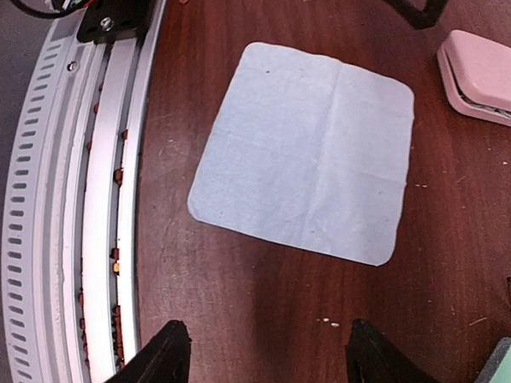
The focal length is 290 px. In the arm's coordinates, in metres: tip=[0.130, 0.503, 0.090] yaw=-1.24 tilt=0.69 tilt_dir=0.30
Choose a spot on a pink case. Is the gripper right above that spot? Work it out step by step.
Pink case: at (487, 76)
Spot straight below the gripper: (264, 304)
Offset right in the image ≈ 0.171 m
Offset up in the image ≈ 0.145 m
Image right, in the arm's axes = (cos(yaw), sin(yaw)) = (cos(-1.24), sin(-1.24)) = (0.325, -0.946)
Image up, in the arm's axes = (-sin(yaw), cos(yaw)) = (0.946, 0.325)
Move = offset right · image right + offset up · image up = 0.171 · (0.325, -0.946) + 0.145 · (0.946, 0.325) = (0.193, -0.115) m
Target = tip + move = (0.130, 0.503) + (0.193, -0.115) = (0.323, 0.388) m
Length of the move = √(0.193² + (-0.115)²) = 0.225 m
Lined up (within 0.02 m)? 0.225 ≥ 0.02, so no
